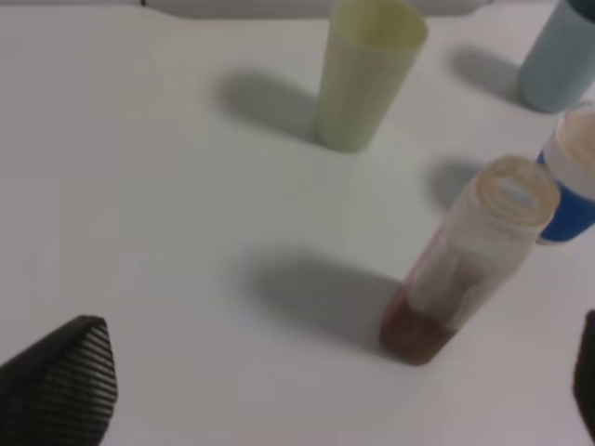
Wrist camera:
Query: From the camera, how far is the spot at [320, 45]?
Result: From where the picture was taken, the spot at [320, 45] is about 53.6 cm away.
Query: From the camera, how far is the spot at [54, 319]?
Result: From where the picture was taken, the spot at [54, 319] is about 31.4 cm away.
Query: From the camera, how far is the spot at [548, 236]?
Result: From where the picture was taken, the spot at [548, 236] is about 40.9 cm away.
